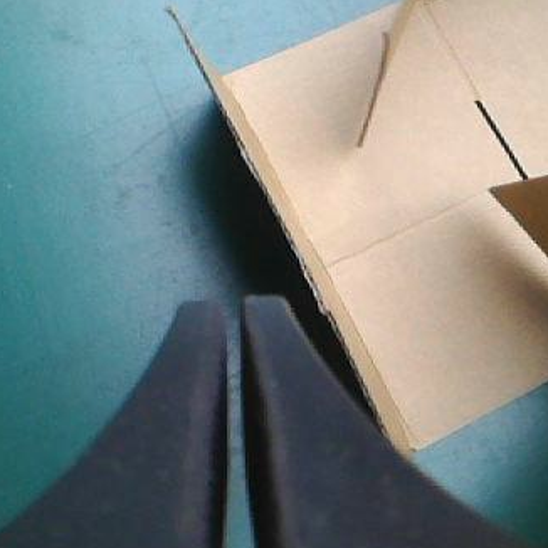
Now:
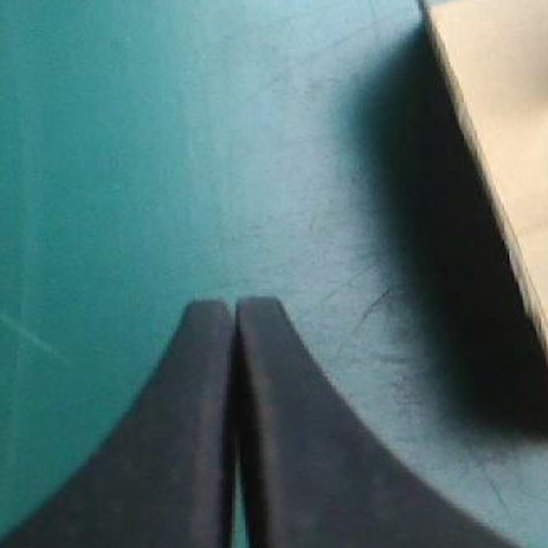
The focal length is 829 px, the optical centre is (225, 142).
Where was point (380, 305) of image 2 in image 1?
hidden
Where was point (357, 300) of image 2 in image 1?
hidden
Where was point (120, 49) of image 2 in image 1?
out of view
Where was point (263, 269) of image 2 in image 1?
[100, 387]
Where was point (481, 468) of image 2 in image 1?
hidden
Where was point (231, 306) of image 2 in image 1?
[73, 433]
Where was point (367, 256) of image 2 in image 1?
hidden
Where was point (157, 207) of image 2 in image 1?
out of view
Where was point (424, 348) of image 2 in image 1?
hidden
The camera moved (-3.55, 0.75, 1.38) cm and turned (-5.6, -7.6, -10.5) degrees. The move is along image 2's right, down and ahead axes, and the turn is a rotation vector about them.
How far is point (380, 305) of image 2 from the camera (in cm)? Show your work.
In image 1: hidden, so can't triangulate
Estimated depth ≈ 33.9 cm
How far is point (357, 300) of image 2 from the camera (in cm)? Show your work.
In image 1: hidden, so can't triangulate
Estimated depth ≈ 34.0 cm
